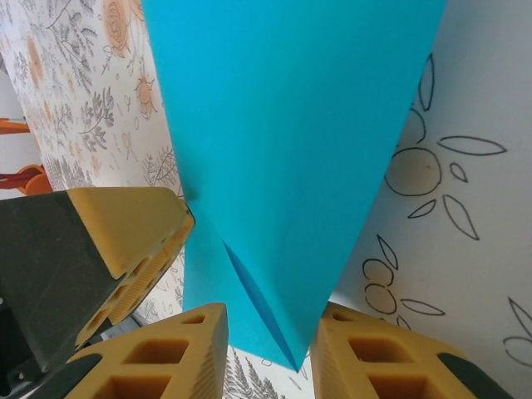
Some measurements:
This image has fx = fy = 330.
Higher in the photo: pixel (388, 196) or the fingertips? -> Pixel (388, 196).
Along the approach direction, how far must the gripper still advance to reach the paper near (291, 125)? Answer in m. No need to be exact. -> Around 0.02 metres.
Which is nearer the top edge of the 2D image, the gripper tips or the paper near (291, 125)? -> The paper near (291, 125).
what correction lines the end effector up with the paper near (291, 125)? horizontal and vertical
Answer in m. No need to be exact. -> Right by 0.01 metres, up by 0.05 metres.
